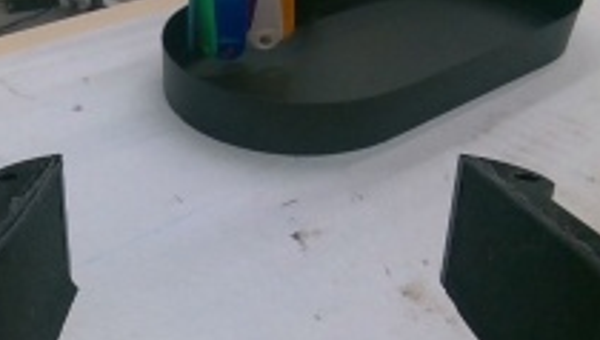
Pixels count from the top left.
Tell me how far into the scene pixel (x=367, y=10) sits, measured from the camera.
a: 47.1 centimeters
b: 33.6 centimeters
a
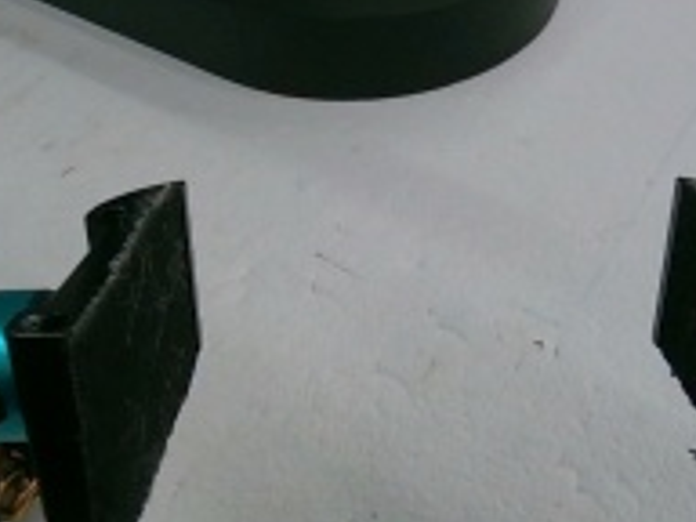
Tell me how far into the scene pixel (x=364, y=67) sits, measured from the camera.
a: 11.0 centimeters
b: 115.3 centimeters
c: 52.7 centimeters
d: 24.1 centimeters
d
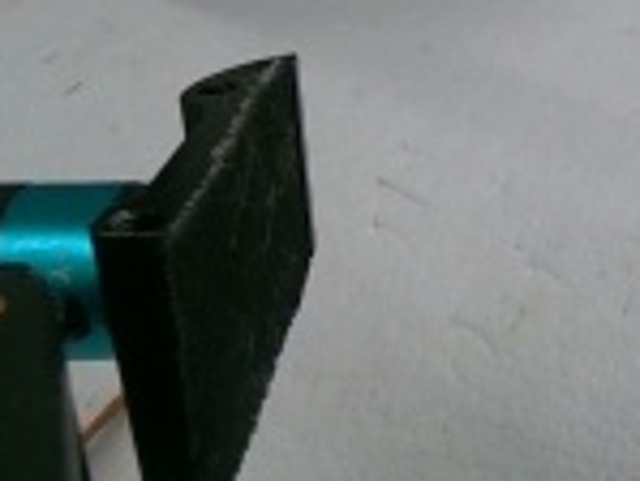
Tell me how far into the scene pixel (x=556, y=294) sits, measured from the camera.
a: 9.2 centimeters
b: 17.6 centimeters
c: 33.5 centimeters
b
